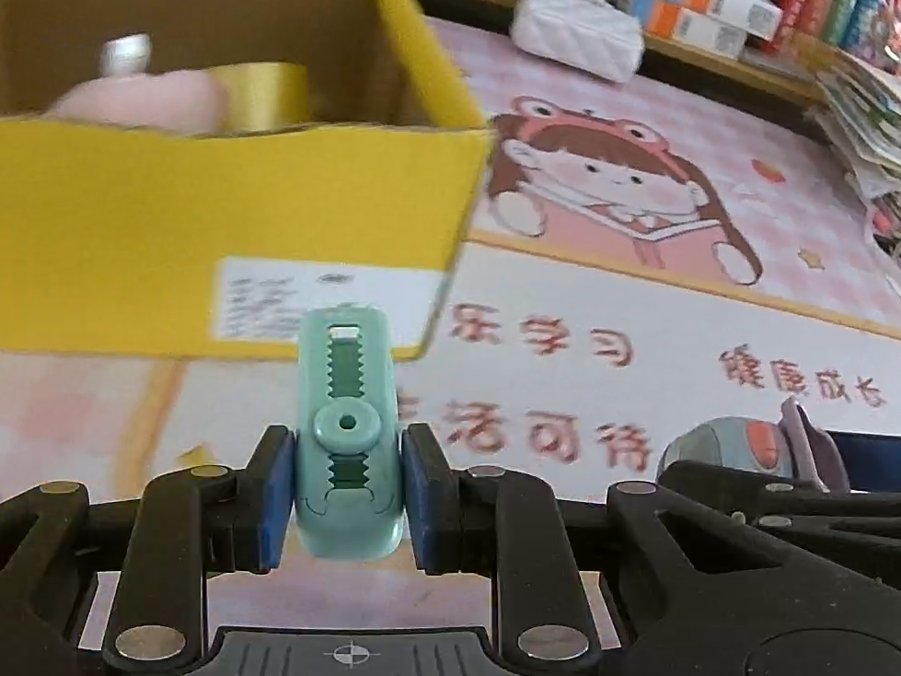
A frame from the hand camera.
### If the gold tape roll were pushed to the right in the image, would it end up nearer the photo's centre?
yes

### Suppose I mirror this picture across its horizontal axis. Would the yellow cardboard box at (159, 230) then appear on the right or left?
left

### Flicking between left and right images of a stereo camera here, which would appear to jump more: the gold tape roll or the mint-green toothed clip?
the mint-green toothed clip

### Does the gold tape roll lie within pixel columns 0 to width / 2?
yes

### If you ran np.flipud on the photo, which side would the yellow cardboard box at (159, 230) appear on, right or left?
left

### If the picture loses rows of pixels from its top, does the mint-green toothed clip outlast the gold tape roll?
yes

